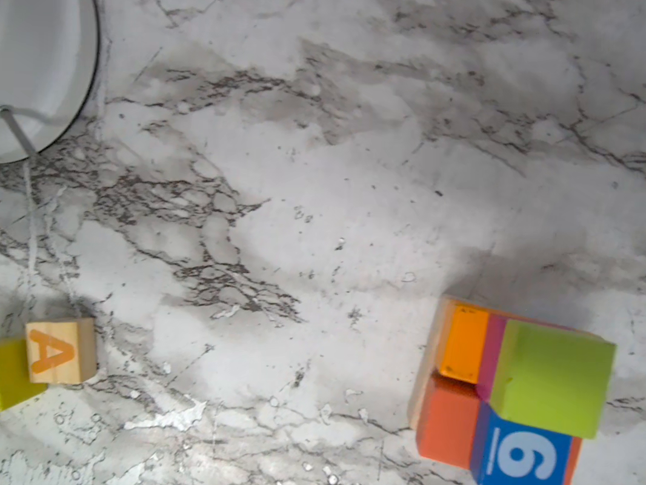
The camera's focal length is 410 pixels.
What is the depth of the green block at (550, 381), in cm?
12.5
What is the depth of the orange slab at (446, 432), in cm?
16.0
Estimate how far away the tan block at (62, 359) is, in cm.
19.5
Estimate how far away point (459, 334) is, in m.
0.17
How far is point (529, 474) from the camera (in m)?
0.15
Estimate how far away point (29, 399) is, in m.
0.23
